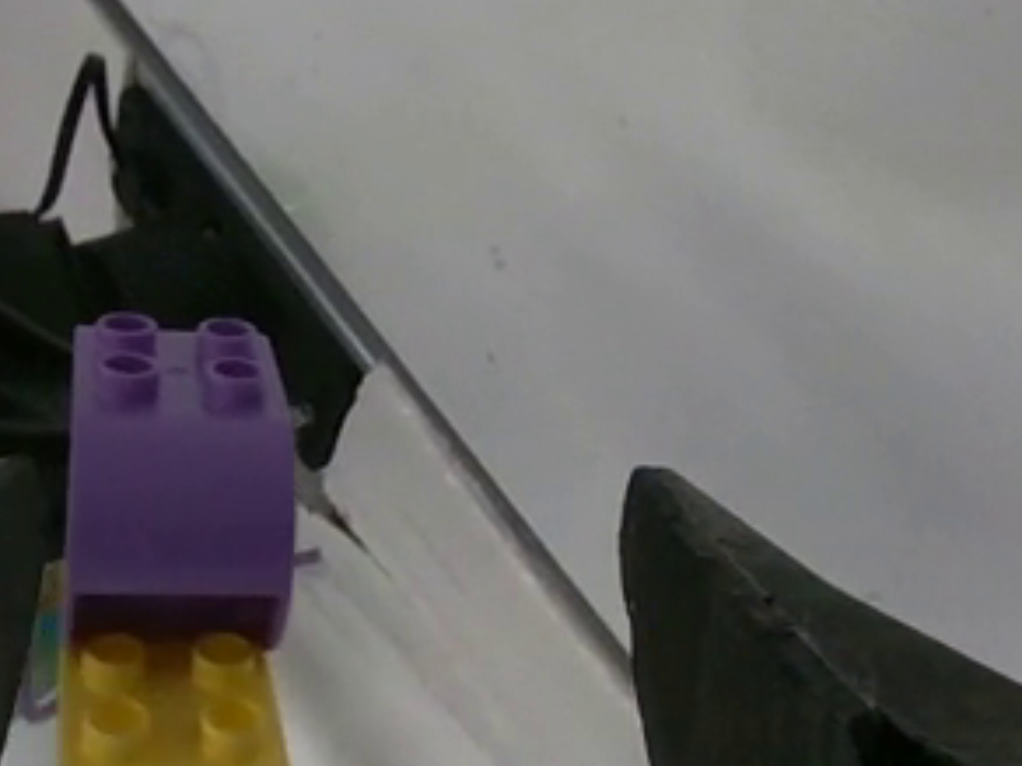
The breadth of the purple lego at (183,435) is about 3 cm.
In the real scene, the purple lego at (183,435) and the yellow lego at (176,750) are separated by 4 cm, point to point.
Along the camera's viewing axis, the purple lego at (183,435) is 19 cm out.
